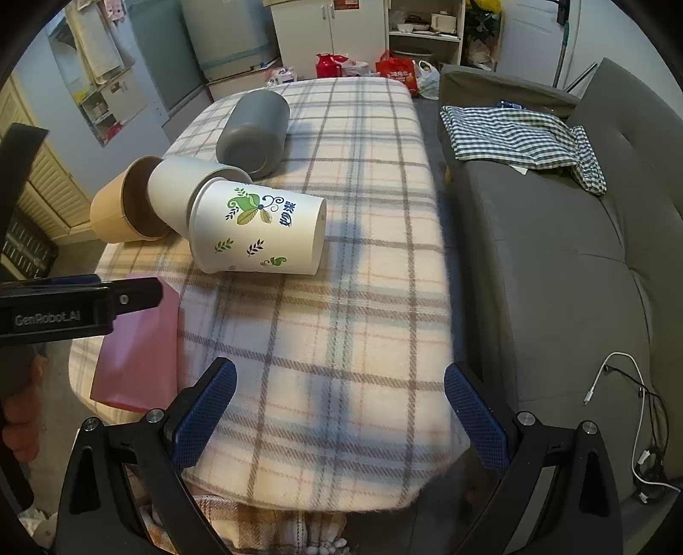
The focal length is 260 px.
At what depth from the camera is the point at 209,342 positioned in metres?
0.17

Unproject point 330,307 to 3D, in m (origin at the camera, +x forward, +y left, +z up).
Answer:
(0.177, 0.008, -0.014)

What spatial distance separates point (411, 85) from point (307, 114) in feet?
4.69

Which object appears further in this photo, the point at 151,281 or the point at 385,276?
the point at 385,276

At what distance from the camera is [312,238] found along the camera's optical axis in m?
0.15

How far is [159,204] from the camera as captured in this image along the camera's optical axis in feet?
0.58

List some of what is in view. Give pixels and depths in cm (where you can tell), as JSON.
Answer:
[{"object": "checked cloth", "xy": [521, 137], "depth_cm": 51.8}, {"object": "white cable", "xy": [642, 392]}, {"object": "grey sofa", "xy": [576, 256]}, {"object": "plaid cloth", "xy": [363, 299], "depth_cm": 17.8}]

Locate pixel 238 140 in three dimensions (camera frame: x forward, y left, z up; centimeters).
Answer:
(20.2, 9.4, 13.4)

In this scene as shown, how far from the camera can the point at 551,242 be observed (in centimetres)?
41.0

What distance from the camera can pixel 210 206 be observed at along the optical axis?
14.4 centimetres

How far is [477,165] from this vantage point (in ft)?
1.72

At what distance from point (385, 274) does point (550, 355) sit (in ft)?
1.18

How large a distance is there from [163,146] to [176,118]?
0.26 m

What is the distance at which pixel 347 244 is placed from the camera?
20.0cm

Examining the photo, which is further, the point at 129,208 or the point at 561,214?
the point at 561,214

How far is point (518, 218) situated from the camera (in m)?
0.44

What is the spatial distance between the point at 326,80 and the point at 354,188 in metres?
0.33

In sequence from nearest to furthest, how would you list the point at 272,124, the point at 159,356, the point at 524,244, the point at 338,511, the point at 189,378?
the point at 338,511 → the point at 159,356 → the point at 189,378 → the point at 272,124 → the point at 524,244
